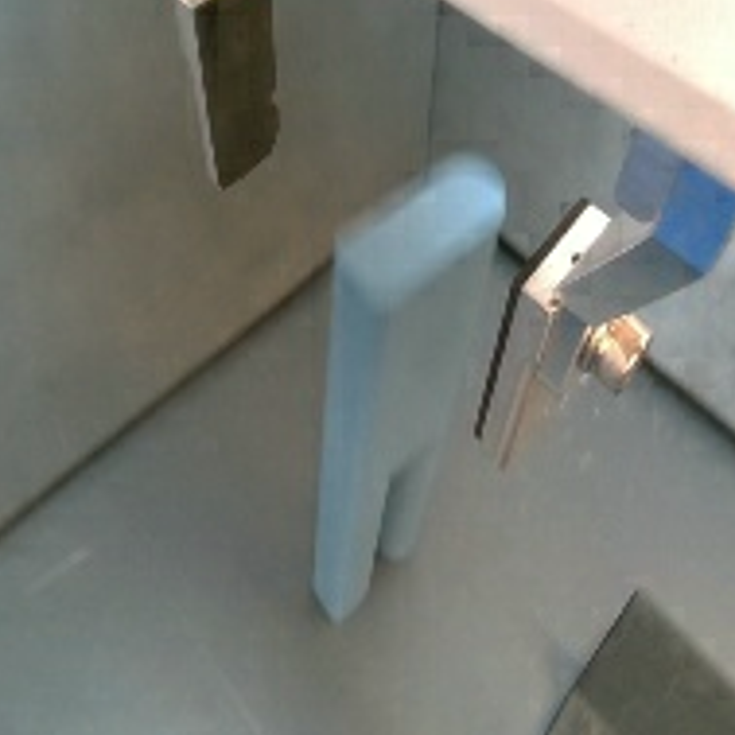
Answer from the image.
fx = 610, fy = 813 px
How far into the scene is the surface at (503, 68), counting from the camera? 38.9cm.
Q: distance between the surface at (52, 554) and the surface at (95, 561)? 2.0cm.
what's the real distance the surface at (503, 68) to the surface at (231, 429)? 24.1cm.
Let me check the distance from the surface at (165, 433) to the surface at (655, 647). 22.8cm.
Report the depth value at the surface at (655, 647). 23.8cm.
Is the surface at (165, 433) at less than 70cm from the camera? Yes.
